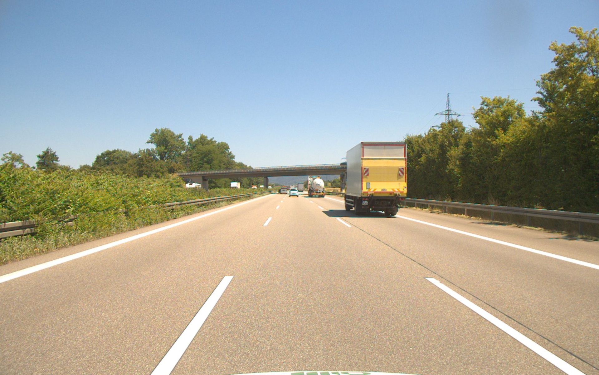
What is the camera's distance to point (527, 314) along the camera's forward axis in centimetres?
624

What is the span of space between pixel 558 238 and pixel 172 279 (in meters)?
12.6

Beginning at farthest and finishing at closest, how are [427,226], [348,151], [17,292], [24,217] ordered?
[348,151], [427,226], [24,217], [17,292]

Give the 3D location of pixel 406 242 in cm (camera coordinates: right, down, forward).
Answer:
(291, 158, 1432)

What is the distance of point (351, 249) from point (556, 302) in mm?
5988

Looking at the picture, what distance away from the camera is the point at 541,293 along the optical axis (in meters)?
7.42

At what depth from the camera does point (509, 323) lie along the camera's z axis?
5.76 m

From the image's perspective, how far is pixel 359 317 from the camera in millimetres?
6018

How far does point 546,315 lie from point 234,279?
4712mm

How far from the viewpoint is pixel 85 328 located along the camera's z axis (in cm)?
532

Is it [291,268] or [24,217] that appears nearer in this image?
[291,268]

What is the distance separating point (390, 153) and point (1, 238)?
19.8 metres

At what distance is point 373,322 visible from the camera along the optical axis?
580 cm

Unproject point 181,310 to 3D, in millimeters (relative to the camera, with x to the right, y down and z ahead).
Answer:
(-1532, 1493, 6275)

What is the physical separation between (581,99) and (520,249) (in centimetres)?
1360

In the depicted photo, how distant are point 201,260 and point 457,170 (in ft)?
105

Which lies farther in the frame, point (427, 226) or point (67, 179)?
point (427, 226)

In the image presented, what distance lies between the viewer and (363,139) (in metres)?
26.8

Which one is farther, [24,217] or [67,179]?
[67,179]

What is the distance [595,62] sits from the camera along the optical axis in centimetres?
2266

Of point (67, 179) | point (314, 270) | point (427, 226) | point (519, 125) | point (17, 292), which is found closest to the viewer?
point (17, 292)

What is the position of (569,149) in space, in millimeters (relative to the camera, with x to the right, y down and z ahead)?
(12256, -1549, 23305)

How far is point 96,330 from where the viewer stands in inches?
210
